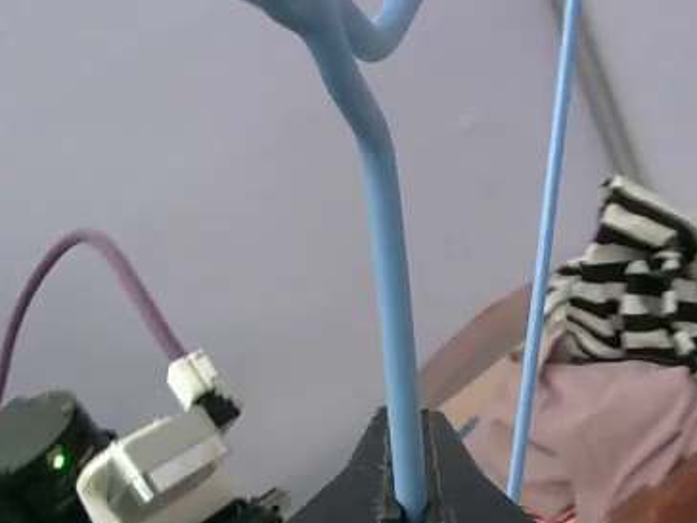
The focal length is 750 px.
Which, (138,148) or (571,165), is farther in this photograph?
(571,165)

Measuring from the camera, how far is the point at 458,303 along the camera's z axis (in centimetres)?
97.8

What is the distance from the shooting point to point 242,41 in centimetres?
82.3

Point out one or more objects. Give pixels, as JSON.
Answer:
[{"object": "blue wire", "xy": [380, 228]}]

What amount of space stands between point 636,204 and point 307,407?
0.471 m

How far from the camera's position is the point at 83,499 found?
0.970 ft

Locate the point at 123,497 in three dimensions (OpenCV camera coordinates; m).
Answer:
(-0.085, 0.090, 0.286)

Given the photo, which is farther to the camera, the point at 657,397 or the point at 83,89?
the point at 83,89

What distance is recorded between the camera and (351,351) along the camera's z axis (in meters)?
0.930

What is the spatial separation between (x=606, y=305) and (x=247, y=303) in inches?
15.90

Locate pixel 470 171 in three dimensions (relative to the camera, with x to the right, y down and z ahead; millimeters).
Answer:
(155, -112, 951)

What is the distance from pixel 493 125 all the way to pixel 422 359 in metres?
0.312

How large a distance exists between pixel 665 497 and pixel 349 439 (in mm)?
483

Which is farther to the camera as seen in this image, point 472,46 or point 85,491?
point 472,46

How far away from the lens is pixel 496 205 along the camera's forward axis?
3.196 ft

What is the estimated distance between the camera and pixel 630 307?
651 mm

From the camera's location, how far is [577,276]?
707 millimetres

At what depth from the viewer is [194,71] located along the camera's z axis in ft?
2.660
